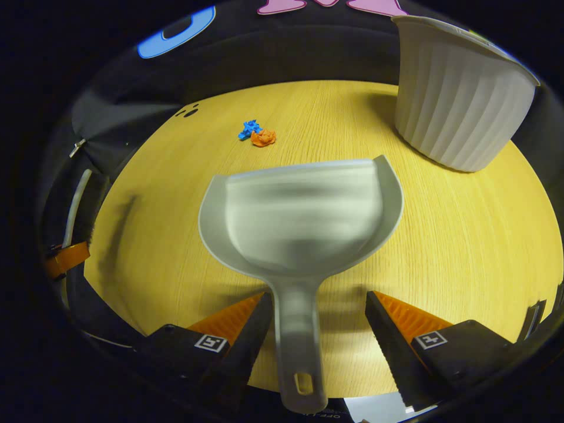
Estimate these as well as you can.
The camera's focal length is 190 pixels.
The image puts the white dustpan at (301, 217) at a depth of 0.192 m.
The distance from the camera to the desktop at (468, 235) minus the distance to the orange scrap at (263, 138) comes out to -0.130 m.
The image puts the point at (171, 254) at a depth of 0.214 m.
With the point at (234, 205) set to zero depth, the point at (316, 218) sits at -0.030 m.
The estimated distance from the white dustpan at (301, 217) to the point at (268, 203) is 0.042 m.
